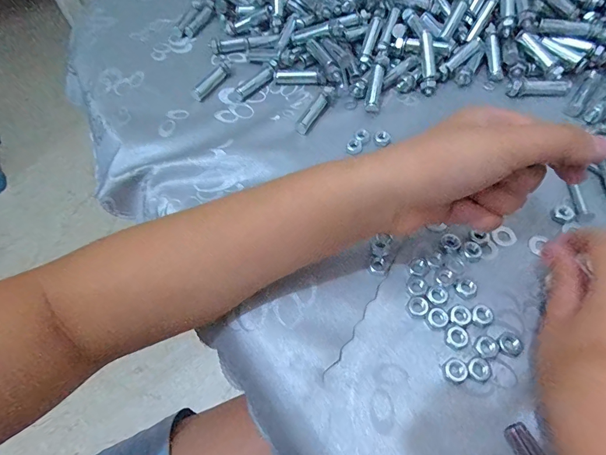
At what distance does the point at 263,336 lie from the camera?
0.24 meters

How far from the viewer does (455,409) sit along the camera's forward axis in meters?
0.21

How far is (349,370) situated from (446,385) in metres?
0.06

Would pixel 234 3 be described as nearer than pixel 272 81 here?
No

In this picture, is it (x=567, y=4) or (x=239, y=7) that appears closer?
(x=567, y=4)

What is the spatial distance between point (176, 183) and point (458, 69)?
0.904ft

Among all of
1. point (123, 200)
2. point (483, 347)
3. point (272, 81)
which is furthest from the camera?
point (272, 81)

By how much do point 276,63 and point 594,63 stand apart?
11.49 inches

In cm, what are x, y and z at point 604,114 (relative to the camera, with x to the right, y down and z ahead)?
(25.0, -9.4, 30.3)

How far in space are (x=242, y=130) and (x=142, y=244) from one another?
148mm

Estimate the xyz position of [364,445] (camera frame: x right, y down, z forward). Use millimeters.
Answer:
(35, 123, 206)

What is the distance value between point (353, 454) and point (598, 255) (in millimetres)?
165

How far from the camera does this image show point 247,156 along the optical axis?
0.32m

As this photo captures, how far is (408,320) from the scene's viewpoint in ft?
0.78

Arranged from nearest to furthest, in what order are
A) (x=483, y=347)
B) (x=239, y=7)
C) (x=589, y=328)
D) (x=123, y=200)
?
(x=589, y=328)
(x=483, y=347)
(x=123, y=200)
(x=239, y=7)

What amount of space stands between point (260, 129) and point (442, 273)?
7.62 inches

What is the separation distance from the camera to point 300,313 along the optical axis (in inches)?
9.52

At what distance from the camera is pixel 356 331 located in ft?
0.77

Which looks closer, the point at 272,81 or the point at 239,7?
the point at 272,81

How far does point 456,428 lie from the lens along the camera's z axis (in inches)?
8.08

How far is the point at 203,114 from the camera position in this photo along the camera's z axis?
349 millimetres

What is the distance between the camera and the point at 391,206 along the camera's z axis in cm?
19.8

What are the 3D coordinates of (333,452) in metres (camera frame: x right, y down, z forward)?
(0.017, 0.127, 0.206)
